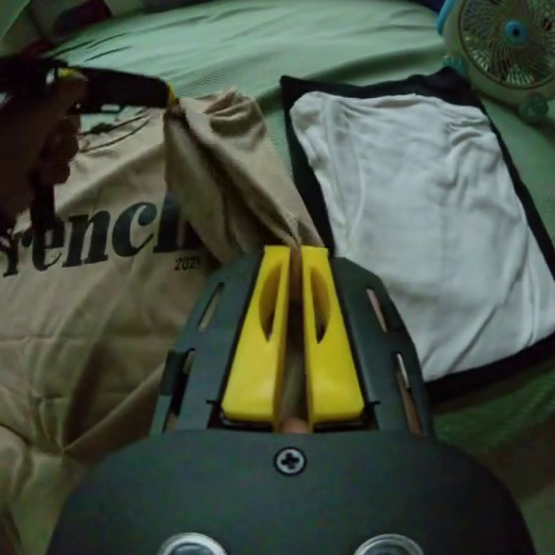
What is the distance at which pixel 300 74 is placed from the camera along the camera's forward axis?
36.8 centimetres

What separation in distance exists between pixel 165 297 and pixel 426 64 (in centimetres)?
61.2

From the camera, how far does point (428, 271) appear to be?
7.75 inches

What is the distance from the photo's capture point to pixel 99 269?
25.5cm

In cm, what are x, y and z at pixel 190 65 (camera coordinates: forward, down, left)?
(41.4, -40.9, 18.1)

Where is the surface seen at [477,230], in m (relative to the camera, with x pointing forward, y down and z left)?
(0.216, -0.043, -0.197)

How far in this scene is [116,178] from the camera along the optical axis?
28.5 cm

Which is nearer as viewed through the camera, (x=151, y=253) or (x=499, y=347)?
(x=499, y=347)

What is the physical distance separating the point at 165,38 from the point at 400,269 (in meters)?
0.869

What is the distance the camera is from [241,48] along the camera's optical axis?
439mm

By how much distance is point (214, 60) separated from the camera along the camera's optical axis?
0.413 meters

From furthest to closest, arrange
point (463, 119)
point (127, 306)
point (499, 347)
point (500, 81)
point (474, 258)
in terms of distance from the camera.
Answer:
point (500, 81), point (463, 119), point (127, 306), point (474, 258), point (499, 347)

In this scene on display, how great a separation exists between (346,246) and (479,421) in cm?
20.8

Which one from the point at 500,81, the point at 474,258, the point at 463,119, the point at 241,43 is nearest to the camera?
the point at 474,258

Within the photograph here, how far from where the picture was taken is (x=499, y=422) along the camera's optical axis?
7.33 inches

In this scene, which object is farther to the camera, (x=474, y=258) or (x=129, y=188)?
(x=129, y=188)

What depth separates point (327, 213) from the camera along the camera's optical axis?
0.230 meters

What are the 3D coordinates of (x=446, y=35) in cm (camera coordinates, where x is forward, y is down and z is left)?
(31.9, -47.0, -32.1)

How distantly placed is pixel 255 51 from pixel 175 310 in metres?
0.515

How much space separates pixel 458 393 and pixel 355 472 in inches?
7.72

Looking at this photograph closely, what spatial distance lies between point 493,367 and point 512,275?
0.097 m

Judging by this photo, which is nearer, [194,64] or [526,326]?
[526,326]

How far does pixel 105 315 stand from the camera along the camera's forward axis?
230 mm
